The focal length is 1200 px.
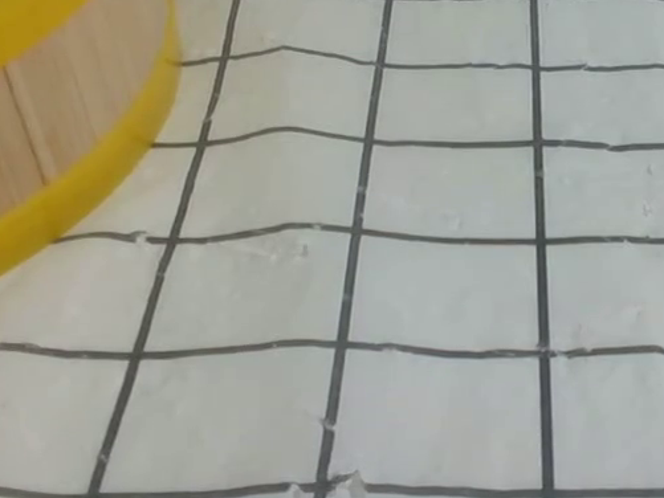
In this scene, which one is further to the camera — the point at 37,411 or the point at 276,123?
the point at 276,123

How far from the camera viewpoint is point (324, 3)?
40.2cm

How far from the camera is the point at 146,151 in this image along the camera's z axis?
0.353m

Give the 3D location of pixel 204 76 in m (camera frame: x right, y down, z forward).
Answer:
(-0.038, -0.053, 0.378)

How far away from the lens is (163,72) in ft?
1.190

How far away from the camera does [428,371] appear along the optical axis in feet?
0.921

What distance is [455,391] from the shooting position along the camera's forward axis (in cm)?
27.6

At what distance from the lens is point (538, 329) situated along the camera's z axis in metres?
0.286

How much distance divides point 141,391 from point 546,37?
17.3cm

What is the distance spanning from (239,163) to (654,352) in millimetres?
131

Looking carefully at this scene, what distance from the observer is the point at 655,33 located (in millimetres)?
372

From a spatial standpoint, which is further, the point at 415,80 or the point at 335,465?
the point at 415,80

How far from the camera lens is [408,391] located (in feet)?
0.910

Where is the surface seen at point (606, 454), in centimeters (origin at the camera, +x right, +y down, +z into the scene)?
(5.9, 4.5, 25.7)

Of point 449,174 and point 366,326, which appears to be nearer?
point 366,326

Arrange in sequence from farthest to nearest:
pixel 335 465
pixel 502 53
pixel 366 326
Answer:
pixel 502 53 → pixel 366 326 → pixel 335 465

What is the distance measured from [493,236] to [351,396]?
0.205 ft

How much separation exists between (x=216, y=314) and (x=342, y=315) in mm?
31

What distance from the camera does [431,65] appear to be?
371 mm

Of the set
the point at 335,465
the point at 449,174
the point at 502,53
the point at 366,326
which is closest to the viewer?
the point at 335,465

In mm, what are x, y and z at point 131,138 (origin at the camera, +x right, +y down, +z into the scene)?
(-54, -30, 346)

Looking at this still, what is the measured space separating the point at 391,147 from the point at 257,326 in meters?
0.073

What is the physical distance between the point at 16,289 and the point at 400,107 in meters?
0.116
